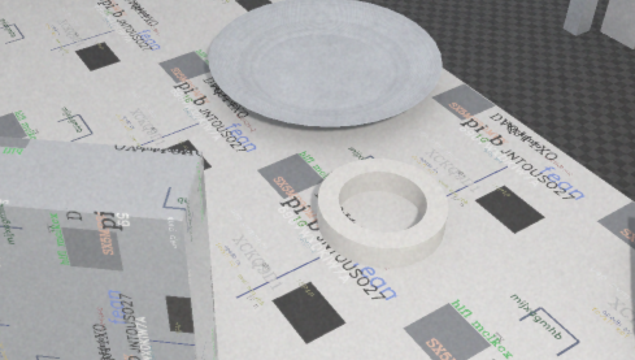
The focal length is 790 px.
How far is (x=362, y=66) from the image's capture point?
0.886 metres

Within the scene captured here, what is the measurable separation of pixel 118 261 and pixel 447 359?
0.280 meters

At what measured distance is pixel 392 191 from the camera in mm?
740

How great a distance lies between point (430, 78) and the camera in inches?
33.19

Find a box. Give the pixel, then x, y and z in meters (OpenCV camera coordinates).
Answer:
(61, 273), at (-0.148, 0.054, 0.454)

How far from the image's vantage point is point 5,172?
17.25 inches

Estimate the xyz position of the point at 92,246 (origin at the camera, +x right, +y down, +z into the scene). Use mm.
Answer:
(-125, 37, 436)

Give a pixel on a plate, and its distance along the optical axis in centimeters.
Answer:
(325,61), 89.1 centimeters

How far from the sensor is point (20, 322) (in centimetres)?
49.0

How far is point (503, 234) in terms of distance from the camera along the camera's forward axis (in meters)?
0.708

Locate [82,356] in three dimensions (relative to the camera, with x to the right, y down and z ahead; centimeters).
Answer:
(-15.1, 11.4, 50.8)

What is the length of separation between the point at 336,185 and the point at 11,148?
0.325 meters

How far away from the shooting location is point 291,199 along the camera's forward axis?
73.0 centimetres

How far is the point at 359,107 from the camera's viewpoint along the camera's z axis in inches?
32.53

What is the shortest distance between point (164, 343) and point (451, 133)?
419 millimetres
